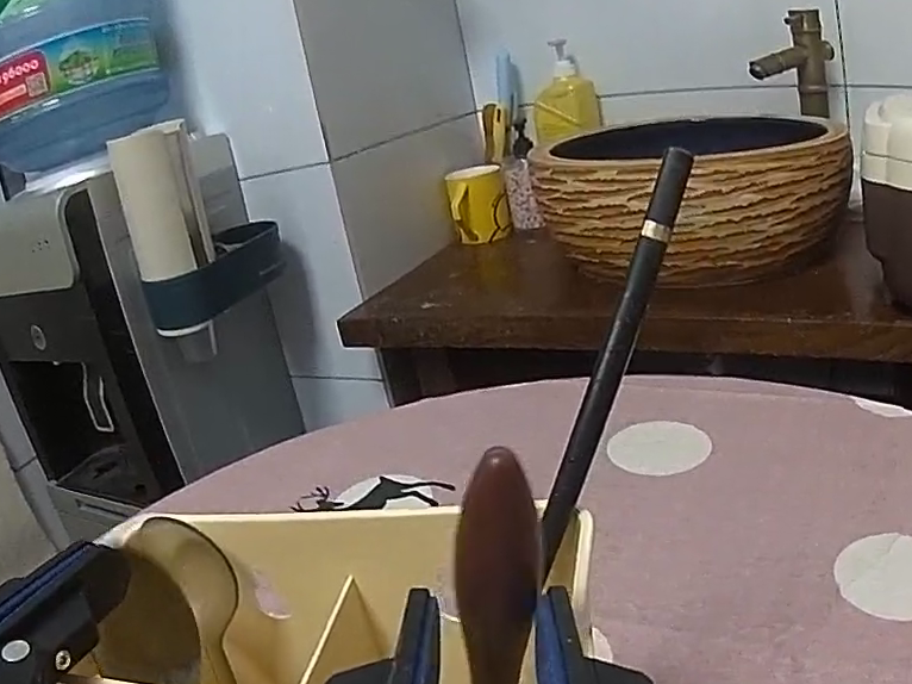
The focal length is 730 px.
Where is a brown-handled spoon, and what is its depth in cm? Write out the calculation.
Position in the image: (494, 560)
Edges: (454, 580), (539, 580)
Size in pixels = 539 − 454 = 85 px
Actual size ≈ 1.5 cm
Distance from the camera = focal length × actual size ÷ size in pixels = 730 × 1.5 ÷ 85 = 12.9 cm
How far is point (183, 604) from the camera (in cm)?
20.2
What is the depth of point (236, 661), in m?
0.224
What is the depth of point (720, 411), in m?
0.512
